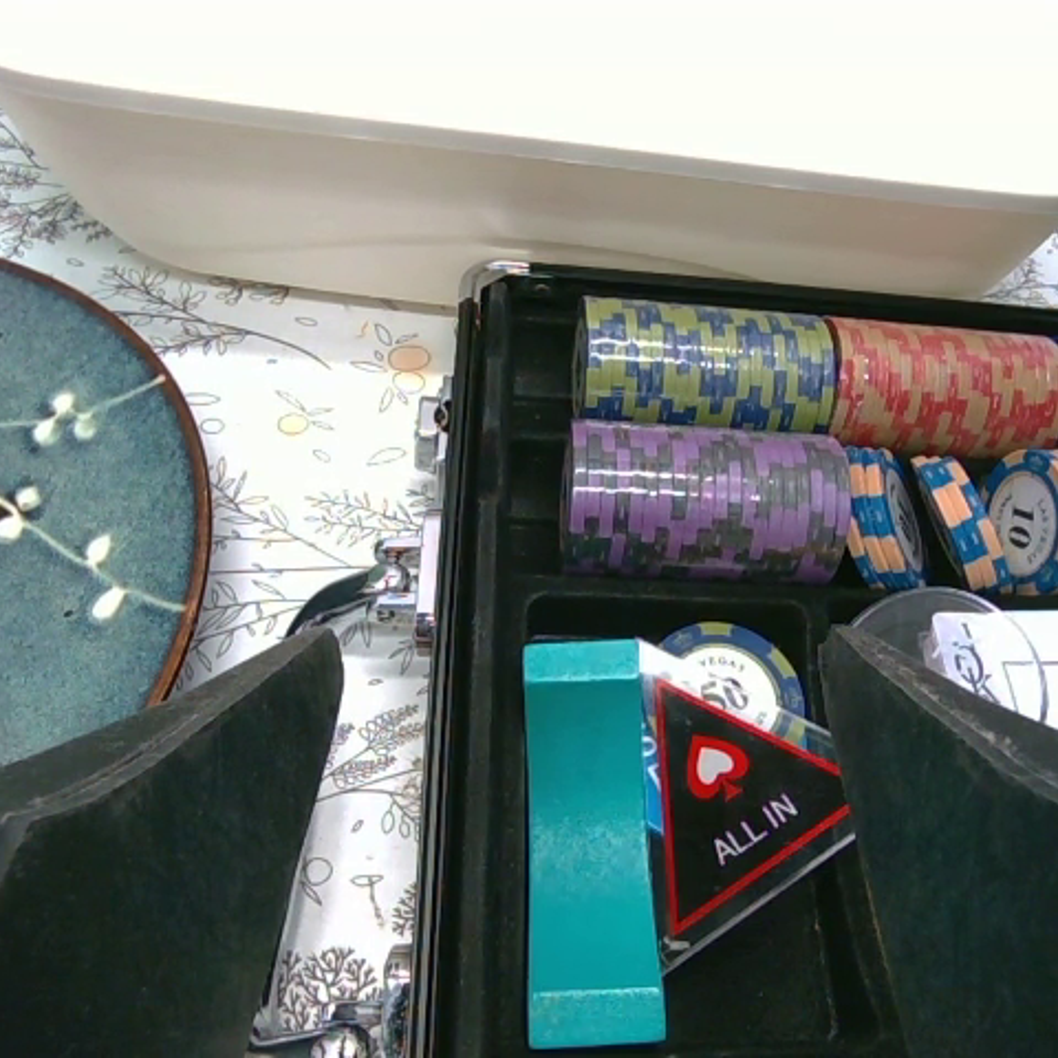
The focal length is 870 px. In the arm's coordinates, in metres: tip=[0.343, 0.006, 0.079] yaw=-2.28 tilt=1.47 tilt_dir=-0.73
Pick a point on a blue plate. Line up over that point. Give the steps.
Blue plate: pixel (45, 486)
Spot straight below the gripper: (558, 730)
Gap right in the image ≈ -0.128 m
Gap up in the image ≈ 0.064 m
Image right, in the arm's axes = (cos(yaw), sin(yaw)) = (cos(-2.28), sin(-2.28)) = (-0.651, -0.759)
Image up, in the arm's axes = (-sin(yaw), cos(yaw)) = (0.759, -0.651)
Move = gap right × image right + gap up × image up = -0.128 × (-0.651, -0.759) + 0.064 × (0.759, -0.651) = (0.132, 0.055) m
Goal = tip + move = (0.343, 0.006) + (0.132, 0.055) = (0.475, 0.061) m
Length of the move = √(0.132² + 0.055²) = 0.143 m
Lined up already (within 0.02 m)? 0.143 ≥ 0.02, so no
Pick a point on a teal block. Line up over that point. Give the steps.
Teal block: pixel (594, 957)
Spot straight below the gripper: (558, 730)
Gap right in the image ≈ 0.008 m
Gap up in the image ≈ -0.043 m
Image right, in the arm's axes = (cos(yaw), sin(yaw)) = (cos(-2.28), sin(-2.28)) = (-0.651, -0.759)
Image up, in the arm's axes = (-sin(yaw), cos(yaw)) = (0.759, -0.651)
Move = gap right × image right + gap up × image up = 0.008 × (-0.651, -0.759) + (-0.043) × (0.759, -0.651) = (-0.038, 0.022) m
Goal = tip + move = (0.343, 0.006) + (-0.038, 0.022) = (0.305, 0.028) m
Length of the move = √((-0.038)² + 0.022²) = 0.044 m
Lined up already (within 0.02 m)? 0.044 ≥ 0.02, so no
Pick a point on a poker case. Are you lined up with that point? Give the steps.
Poker case: pixel (794, 981)
Spot straight below the gripper: (558, 730)
Gap right in the image ≈ 0.053 m
Gap up in the image ≈ -0.044 m
Image right, in the arm's axes = (cos(yaw), sin(yaw)) = (cos(-2.28), sin(-2.28)) = (-0.651, -0.759)
Image up, in the arm's axes = (-sin(yaw), cos(yaw)) = (0.759, -0.651)
Move = gap right × image right + gap up × image up = 0.053 × (-0.651, -0.759) + (-0.044) × (0.759, -0.651) = (-0.068, -0.012) m
Goal = tip + move = (0.343, 0.006) + (-0.068, -0.012) = (0.275, -0.006) m
Length of the move = √((-0.068)² + (-0.012)²) = 0.069 m
Lined up (within 0.02 m)? 0.069 ≥ 0.02, so no
